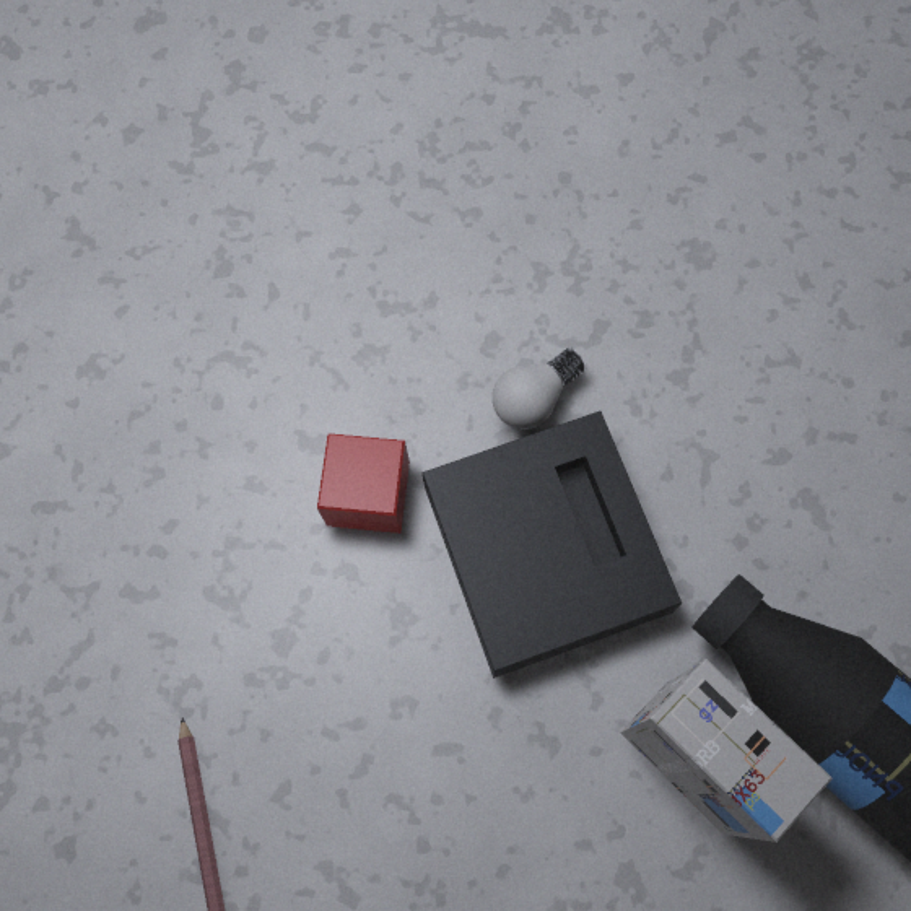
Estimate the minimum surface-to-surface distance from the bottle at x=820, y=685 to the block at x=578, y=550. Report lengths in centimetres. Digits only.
1

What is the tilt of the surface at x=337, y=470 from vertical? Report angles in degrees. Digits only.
90

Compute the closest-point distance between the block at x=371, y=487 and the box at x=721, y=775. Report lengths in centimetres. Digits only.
13

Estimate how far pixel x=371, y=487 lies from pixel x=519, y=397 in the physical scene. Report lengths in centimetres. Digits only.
8

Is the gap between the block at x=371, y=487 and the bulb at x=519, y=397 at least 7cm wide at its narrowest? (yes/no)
No.

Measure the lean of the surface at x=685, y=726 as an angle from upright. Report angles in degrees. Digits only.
90

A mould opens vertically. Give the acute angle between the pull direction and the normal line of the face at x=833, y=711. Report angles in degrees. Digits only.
20

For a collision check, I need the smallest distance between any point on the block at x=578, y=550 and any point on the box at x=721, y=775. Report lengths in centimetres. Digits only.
3

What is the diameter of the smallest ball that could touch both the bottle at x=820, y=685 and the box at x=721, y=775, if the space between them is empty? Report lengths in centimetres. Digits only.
1

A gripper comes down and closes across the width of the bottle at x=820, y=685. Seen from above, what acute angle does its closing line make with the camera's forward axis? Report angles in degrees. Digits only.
43

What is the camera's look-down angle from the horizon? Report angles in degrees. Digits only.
73

